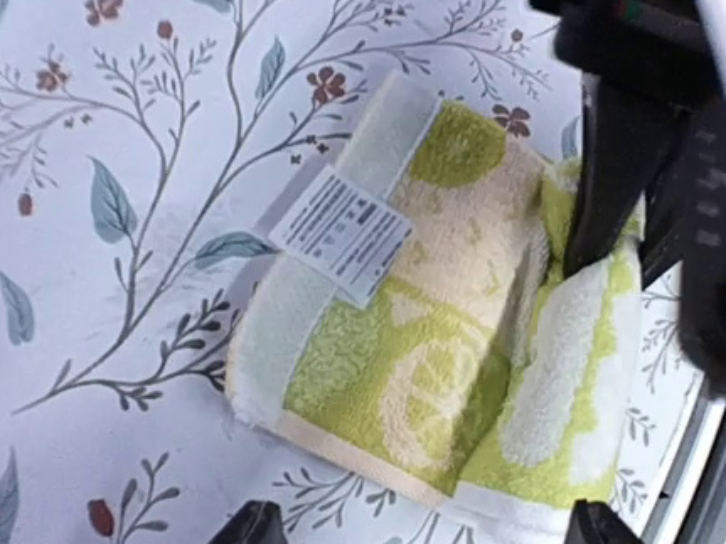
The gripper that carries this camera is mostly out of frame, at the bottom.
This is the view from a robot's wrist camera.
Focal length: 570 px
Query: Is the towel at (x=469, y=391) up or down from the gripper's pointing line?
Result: down
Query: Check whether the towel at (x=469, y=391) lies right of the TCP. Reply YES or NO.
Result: YES
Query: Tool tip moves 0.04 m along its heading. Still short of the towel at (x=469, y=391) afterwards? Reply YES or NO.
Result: YES
